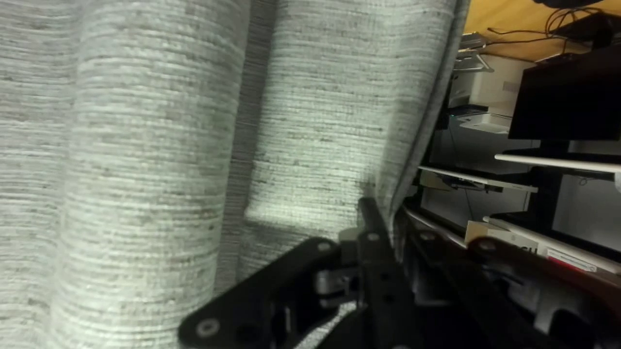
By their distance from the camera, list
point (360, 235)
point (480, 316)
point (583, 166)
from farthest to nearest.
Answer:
point (583, 166) → point (360, 235) → point (480, 316)

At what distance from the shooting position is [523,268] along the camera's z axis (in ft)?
0.353

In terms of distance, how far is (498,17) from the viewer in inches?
60.95

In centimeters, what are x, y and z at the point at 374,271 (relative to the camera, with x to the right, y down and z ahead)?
(1.7, 2.7, 10.0)

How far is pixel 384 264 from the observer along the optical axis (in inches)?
4.09

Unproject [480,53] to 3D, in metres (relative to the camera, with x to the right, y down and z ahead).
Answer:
(0.919, -0.672, 1.945)

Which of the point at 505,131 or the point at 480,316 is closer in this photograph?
the point at 480,316

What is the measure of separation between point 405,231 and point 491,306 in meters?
0.052

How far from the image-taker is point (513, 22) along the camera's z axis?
5.139 ft

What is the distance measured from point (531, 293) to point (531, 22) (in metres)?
1.798

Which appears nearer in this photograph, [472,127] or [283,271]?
[283,271]

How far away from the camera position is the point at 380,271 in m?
0.100

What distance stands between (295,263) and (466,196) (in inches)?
99.99

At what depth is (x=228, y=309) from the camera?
0.092 meters

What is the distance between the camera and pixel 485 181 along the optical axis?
6.407ft

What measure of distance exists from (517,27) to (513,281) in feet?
6.085

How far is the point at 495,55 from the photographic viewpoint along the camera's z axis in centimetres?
194.3

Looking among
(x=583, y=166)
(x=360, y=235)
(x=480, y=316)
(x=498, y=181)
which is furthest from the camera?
(x=498, y=181)

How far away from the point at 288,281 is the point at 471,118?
227.7 cm

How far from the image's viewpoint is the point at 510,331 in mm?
75

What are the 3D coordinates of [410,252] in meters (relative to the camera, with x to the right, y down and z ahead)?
(0.035, 0.027, 0.126)

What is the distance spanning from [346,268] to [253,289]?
3.6 cm

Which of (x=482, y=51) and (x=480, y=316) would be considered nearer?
(x=480, y=316)
